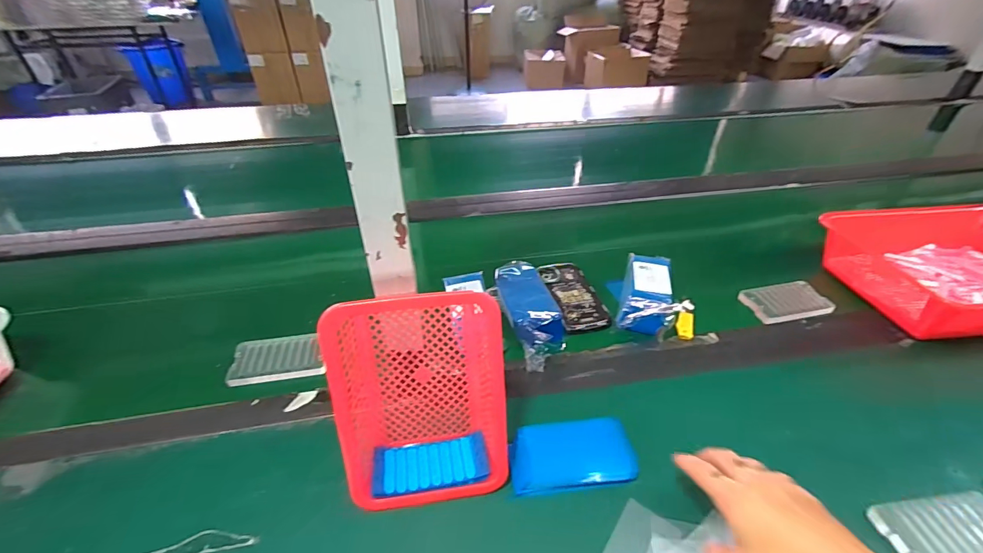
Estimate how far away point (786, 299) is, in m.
0.672
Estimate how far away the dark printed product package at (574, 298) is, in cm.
68.8
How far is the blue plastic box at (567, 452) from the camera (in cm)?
46.8
